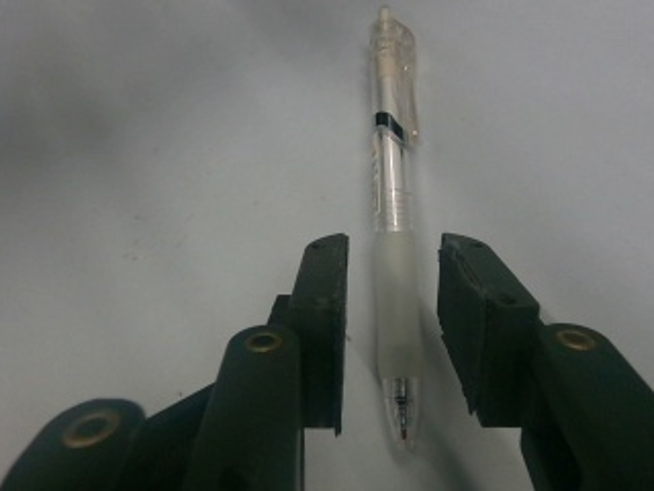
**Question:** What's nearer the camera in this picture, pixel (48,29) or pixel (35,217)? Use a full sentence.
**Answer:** Checking pixel (48,29) against pixel (35,217), the one with less depth is pixel (35,217).

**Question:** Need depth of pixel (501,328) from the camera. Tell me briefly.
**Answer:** From the lens, pixel (501,328) is about 7.0 centimetres away.

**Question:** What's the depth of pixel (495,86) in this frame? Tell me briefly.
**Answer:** Pixel (495,86) lies at roughly 14.6 centimetres from the camera.

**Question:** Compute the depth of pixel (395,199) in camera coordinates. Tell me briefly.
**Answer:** The depth at pixel (395,199) is 12.1 centimetres.

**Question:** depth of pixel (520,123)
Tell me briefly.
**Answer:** Along the camera's viewing axis, pixel (520,123) is 13.8 centimetres out.

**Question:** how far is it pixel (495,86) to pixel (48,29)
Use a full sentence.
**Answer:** A straight line from pixel (495,86) to pixel (48,29) would be 20.3 centimetres long.

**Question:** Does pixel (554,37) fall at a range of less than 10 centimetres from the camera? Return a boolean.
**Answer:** false

